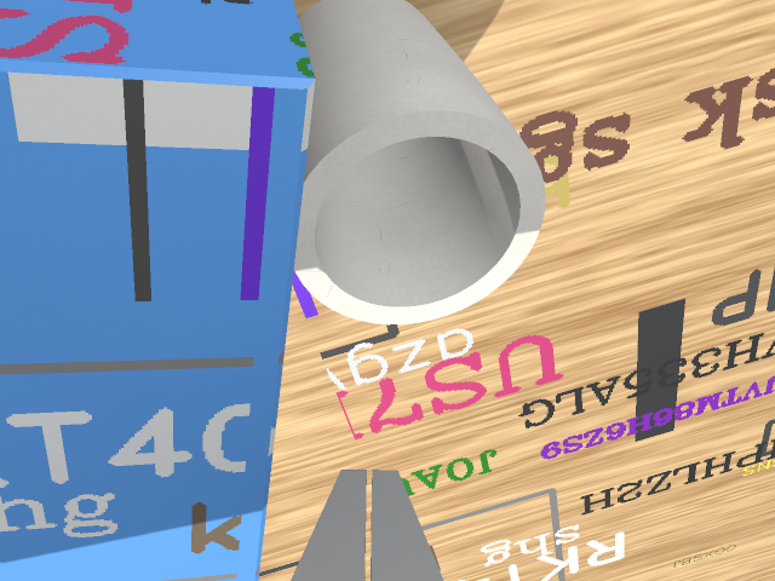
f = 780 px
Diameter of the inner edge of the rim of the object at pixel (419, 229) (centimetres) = 3.8 cm
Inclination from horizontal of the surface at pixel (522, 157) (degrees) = 0°
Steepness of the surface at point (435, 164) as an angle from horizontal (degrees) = 86°
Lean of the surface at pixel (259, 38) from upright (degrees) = 0°
